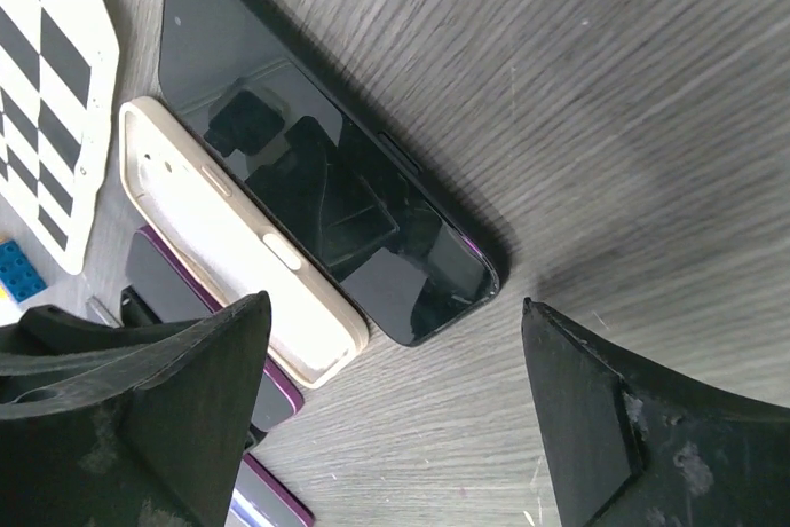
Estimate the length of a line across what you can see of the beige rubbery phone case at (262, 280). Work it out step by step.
Actual size ≈ 15.4 cm
Endpoints: (119, 128), (343, 366)
Size in the image = √((343 - 119)² + (366 - 128)²) = 327 px
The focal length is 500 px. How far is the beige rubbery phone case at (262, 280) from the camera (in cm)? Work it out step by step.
Depth = focal length · actual size / size in the image = 500 · 15.4 / 327 = 23.5 cm
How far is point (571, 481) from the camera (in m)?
0.107
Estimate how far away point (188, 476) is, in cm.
9.5
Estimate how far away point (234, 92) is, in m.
0.182
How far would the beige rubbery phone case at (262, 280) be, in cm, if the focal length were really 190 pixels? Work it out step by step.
Depth = focal length · actual size / size in the image = 190 · 15.4 / 327 = 8.9 cm
